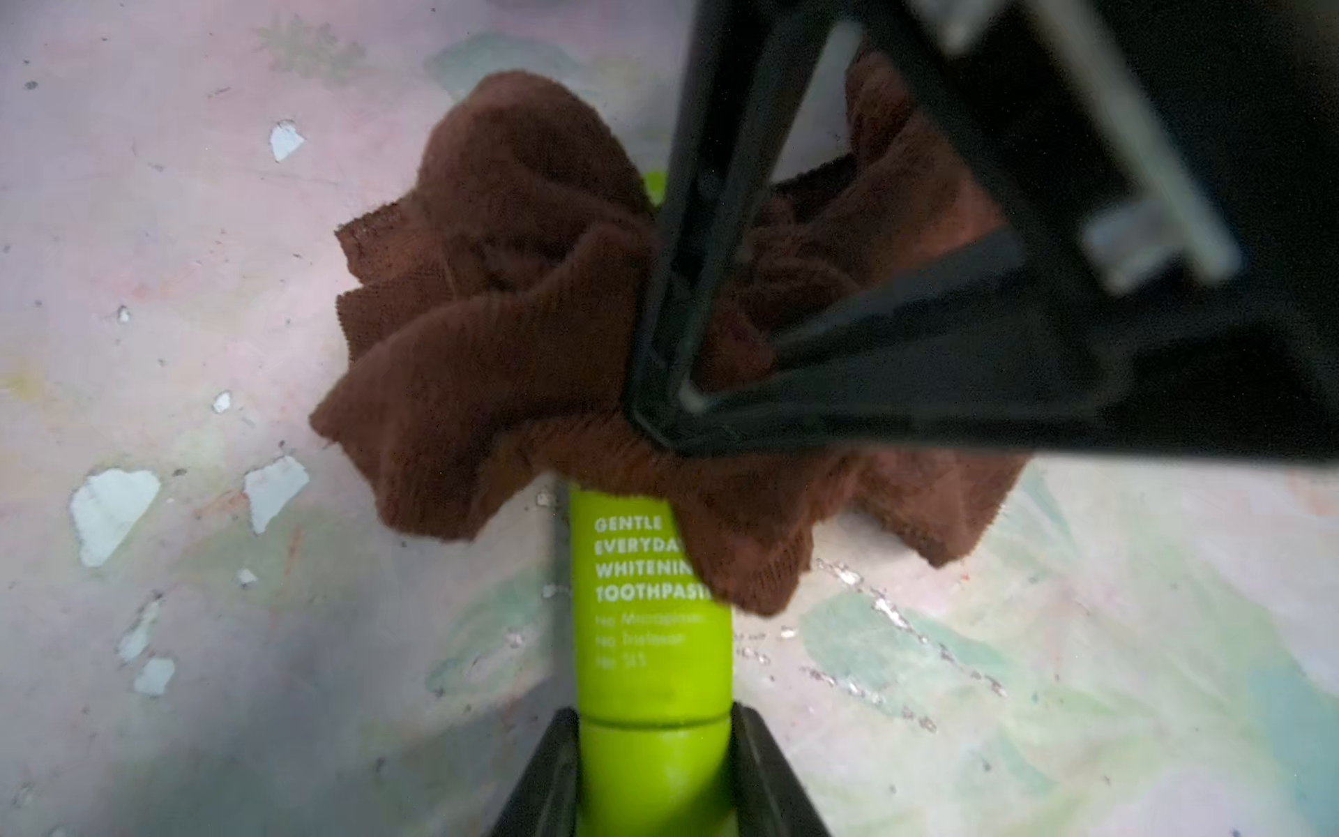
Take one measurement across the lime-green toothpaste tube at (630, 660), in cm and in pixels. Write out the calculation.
Real size ≈ 2.9 cm
Edge pixels: (575, 662), (731, 658)
Size in pixels = √((731 - 575)² + (662 - 658)²) = 156 px
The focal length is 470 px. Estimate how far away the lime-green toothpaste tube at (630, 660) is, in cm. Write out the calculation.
Distance = focal length × real size / size in pixels = 470 × 2.9 / 156 = 8.7 cm
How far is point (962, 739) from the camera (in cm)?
10.2
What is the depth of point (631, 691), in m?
0.081
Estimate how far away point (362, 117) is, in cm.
13.2
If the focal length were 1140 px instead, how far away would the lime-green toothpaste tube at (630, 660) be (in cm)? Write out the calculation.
Distance = focal length × real size / size in pixels = 1140 × 2.9 / 156 = 21.2 cm
